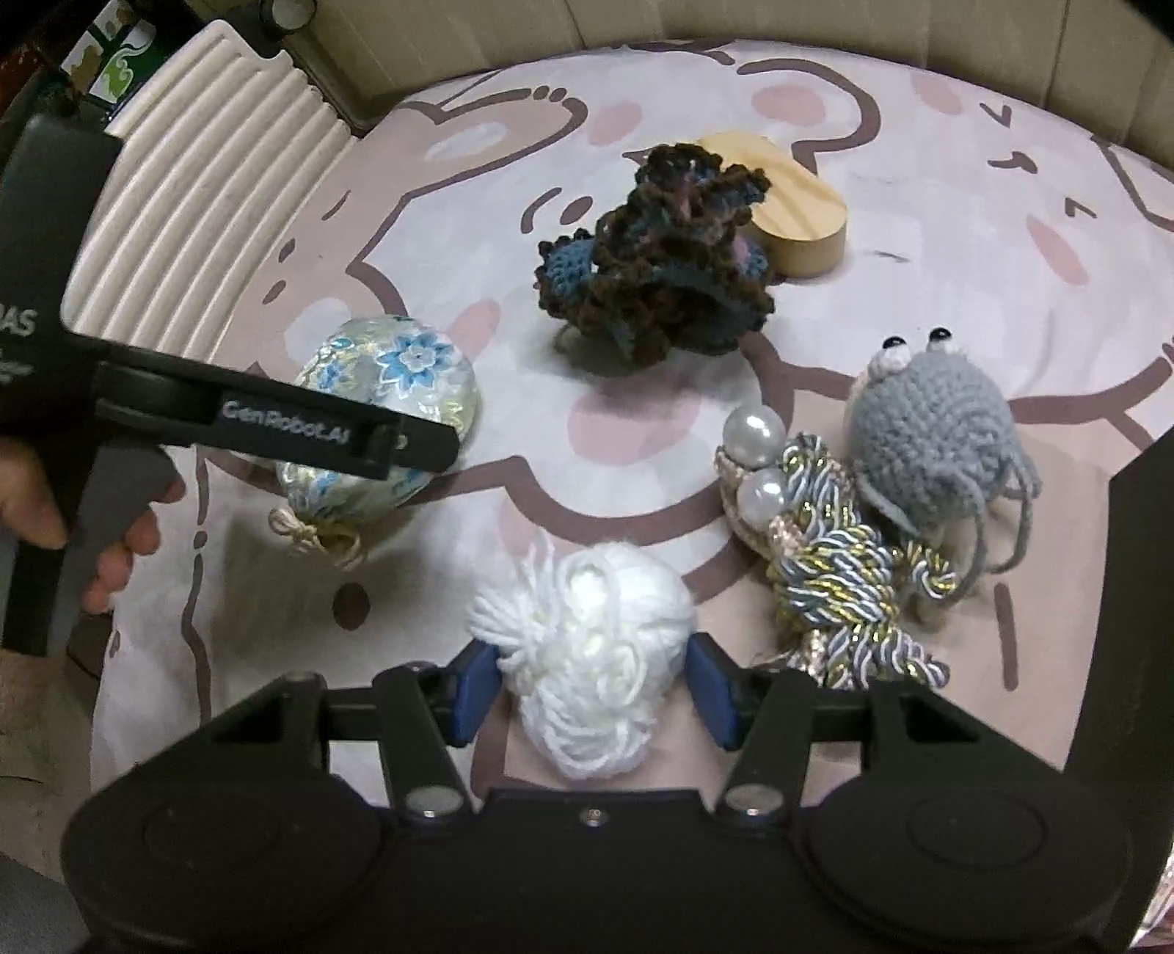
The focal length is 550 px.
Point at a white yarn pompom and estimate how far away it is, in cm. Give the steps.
Location: (588, 630)
Endpoints: (516, 695), (691, 599)
Apparent size = sqrt((691 - 516)**2 + (695 - 599)**2) = 200 px
True size ~ 5.0 cm
Depth = focal length * true size / apparent size = 550 * 5.0 / 200 = 13.8 cm
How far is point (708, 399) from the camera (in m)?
0.196
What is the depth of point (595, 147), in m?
0.266
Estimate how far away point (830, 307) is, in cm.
19.6
